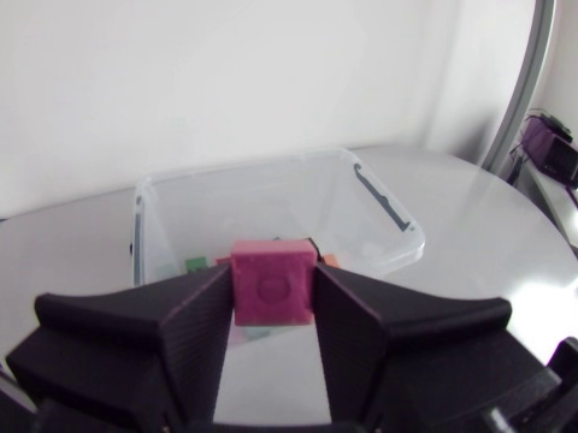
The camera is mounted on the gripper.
(1) container visible?
Solution: Yes.
(2) At which pixel can you see a magenta brick, and how far away, in cm?
Solution: (273, 283), 10 cm
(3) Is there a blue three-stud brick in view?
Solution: No.
